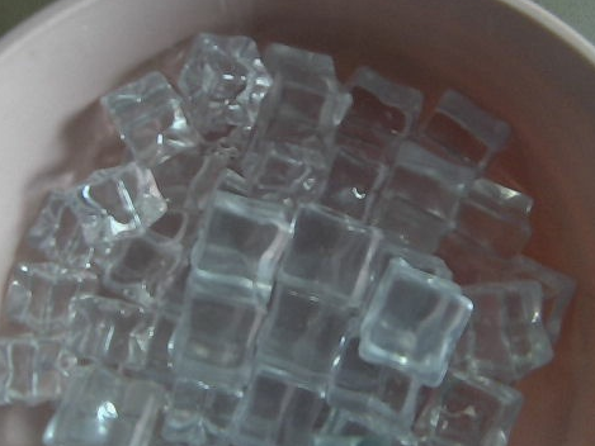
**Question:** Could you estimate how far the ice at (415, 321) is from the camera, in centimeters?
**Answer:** That's 16.3 centimeters.

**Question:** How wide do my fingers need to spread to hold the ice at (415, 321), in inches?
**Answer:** Something like 1.0 inches.

